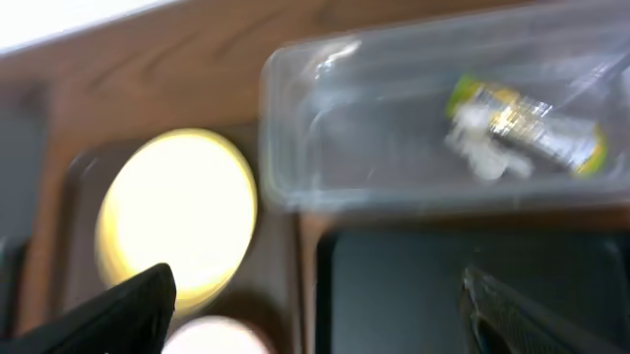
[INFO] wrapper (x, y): 522,129
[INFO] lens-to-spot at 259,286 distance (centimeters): 32.7
